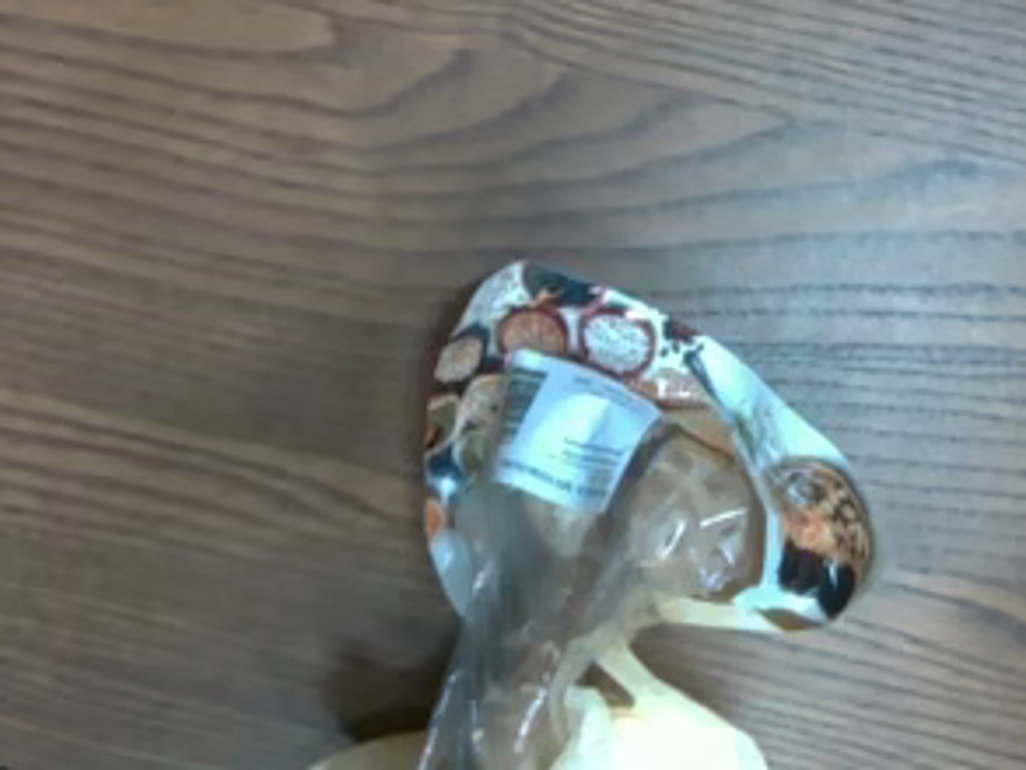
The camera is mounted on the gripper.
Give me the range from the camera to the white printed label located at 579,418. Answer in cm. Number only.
29.0

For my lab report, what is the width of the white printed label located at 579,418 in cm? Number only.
3.3

